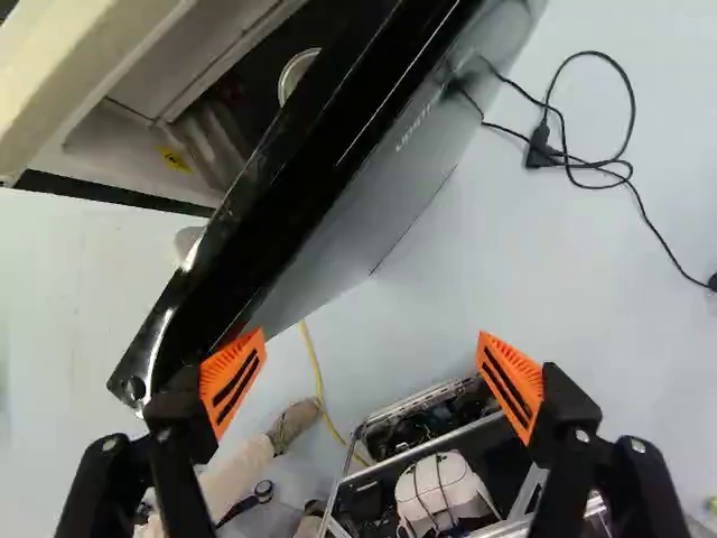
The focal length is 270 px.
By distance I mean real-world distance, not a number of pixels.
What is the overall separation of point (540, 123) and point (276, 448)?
1.34 m

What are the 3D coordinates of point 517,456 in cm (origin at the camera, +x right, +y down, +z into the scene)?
(30.2, 35.3, 54.0)

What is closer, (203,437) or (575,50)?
(203,437)

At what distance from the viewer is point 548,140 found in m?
0.81

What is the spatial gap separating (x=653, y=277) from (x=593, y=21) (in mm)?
800

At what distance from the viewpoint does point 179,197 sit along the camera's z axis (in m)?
0.28

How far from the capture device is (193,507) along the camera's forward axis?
0.08 metres

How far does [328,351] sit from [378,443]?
33.3 centimetres

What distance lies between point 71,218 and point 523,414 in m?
1.59

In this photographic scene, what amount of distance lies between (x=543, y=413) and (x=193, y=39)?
1.189 ft

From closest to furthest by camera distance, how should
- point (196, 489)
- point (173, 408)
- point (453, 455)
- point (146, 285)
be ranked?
1. point (196, 489)
2. point (173, 408)
3. point (453, 455)
4. point (146, 285)

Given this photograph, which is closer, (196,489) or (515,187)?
(196,489)

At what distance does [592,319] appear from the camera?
849 millimetres

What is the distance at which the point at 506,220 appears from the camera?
85.4 cm

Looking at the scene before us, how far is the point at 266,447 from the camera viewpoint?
0.86 m

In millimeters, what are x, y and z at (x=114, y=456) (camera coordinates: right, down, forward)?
(-94, 64, 96)

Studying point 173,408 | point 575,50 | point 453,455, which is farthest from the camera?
point 575,50

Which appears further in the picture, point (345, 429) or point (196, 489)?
point (345, 429)

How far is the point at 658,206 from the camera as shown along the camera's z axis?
790 millimetres

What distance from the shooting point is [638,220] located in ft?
2.63

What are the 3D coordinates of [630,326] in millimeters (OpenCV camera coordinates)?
(836, 137, 836)

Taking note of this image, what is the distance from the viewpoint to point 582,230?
82.8cm

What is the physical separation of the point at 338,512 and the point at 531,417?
26.04 inches
